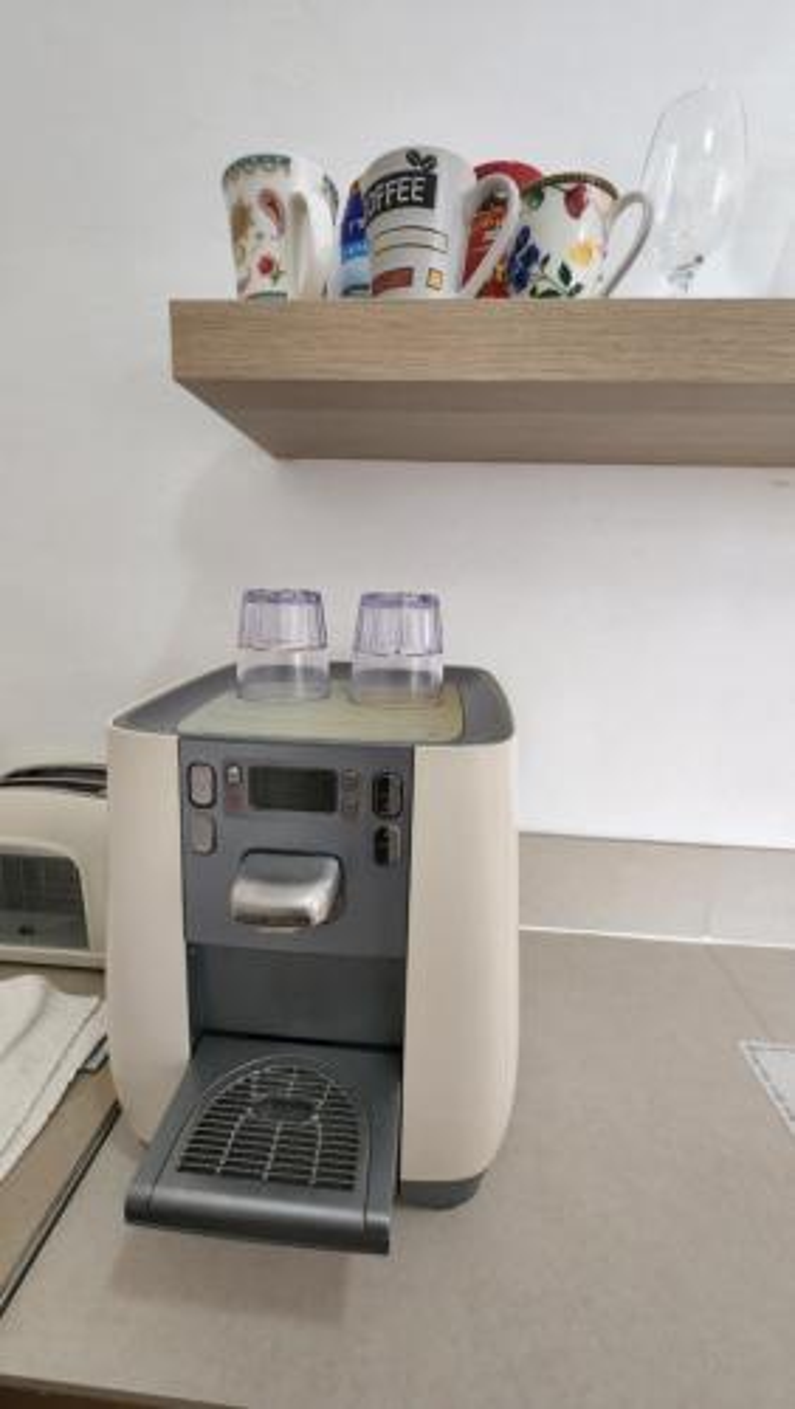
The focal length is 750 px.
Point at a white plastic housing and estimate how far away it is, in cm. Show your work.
Position in the image: (435, 948)
Edge pixels: (114, 891), (514, 993)
Span in pixels = √((514 − 114)² + (993 − 891)²) = 413 px
True span ≈ 25.2 cm
Distance = focal length × true span ÷ span in pixels = 750 × 25.2 ÷ 413 = 45.8 cm
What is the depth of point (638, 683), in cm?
78.1
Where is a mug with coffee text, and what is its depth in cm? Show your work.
Position in the image: (429, 224)
Edge pixels: (421, 297), (438, 147)
Span in pixels = √((438 − 421)² + (297 − 147)²) = 151 px
True span ≈ 10.0 cm
Distance = focal length × true span ÷ span in pixels = 750 × 10.0 ÷ 151 = 49.7 cm
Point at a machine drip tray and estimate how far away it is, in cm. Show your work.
Position in the image: (277, 1145)
Edge pixels: (139, 1168), (398, 1128)
Span in pixels = √((398 − 139)² + (1168 − 1128)²) = 262 px
True span ≈ 15.2 cm
Distance = focal length × true span ÷ span in pixels = 750 × 15.2 ÷ 262 = 43.5 cm
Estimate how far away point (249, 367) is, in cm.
48.8
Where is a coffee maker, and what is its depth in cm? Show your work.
Position in the image: (311, 953)
Edge pixels: (300, 1241), (334, 666)
Span in pixels = √((334 − 300)² + (1241 − 666)²) = 576 px
True span ≈ 35.1 cm
Distance = focal length × true span ÷ span in pixels = 750 × 35.1 ÷ 576 = 45.7 cm
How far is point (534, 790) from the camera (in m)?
0.813
